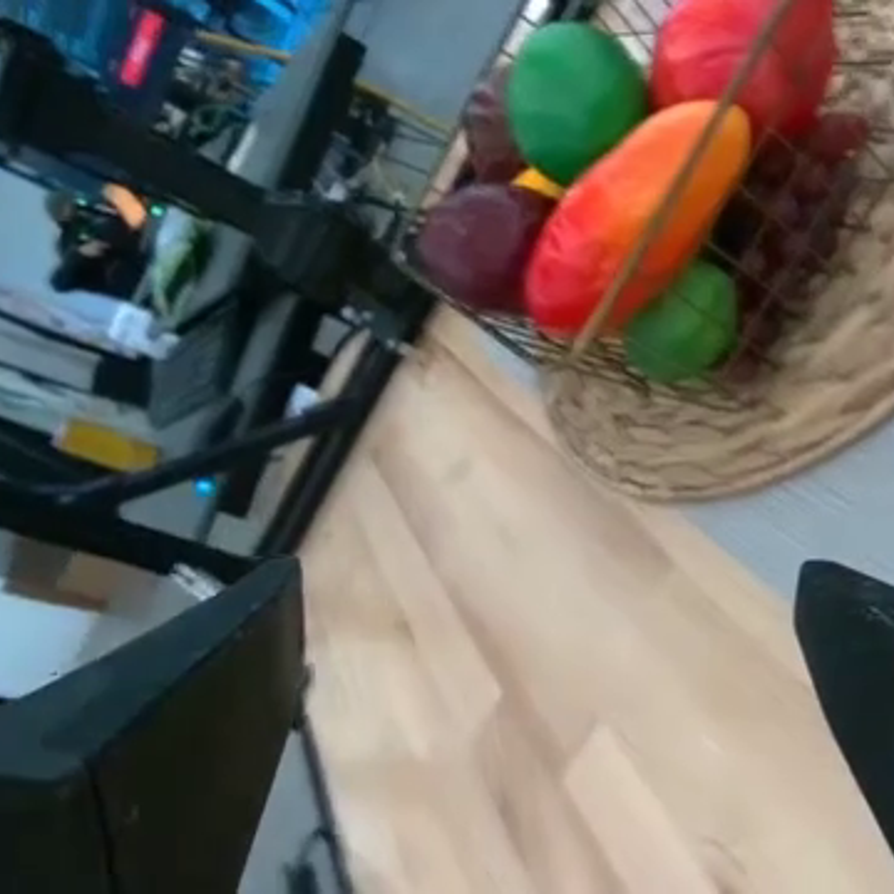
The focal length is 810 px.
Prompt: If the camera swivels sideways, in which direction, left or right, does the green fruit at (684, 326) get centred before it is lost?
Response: Right.

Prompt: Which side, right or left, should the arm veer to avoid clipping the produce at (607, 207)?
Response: Left.

